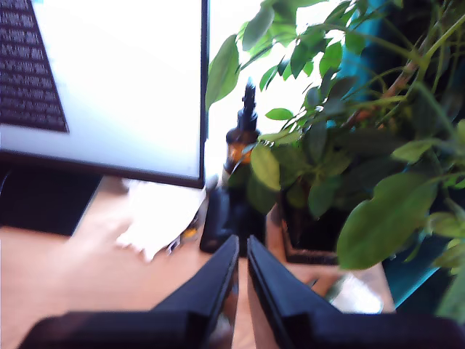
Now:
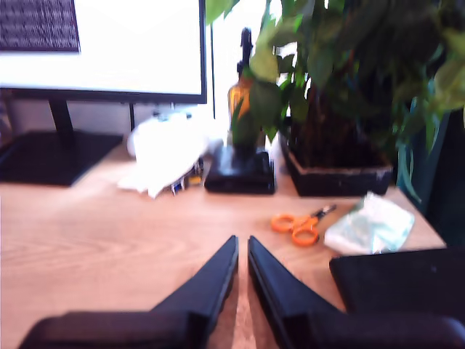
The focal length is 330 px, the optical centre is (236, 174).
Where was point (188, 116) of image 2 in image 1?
hidden
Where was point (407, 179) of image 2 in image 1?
hidden
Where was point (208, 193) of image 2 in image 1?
[203, 253]
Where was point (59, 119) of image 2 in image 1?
hidden
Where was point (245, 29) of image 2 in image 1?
[250, 82]
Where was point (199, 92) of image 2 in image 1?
[197, 176]
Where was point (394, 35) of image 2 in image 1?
[401, 172]
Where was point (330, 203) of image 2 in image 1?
[314, 274]
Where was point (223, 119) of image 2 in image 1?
[219, 144]
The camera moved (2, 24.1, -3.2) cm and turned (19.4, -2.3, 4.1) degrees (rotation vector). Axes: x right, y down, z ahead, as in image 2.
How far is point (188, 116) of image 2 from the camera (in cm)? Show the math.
Match in image 1: hidden, so can't triangulate
Depth by eye: about 55.9 cm
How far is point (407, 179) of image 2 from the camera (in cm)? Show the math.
Match in image 1: hidden, so can't triangulate
Depth by eye: about 48.1 cm
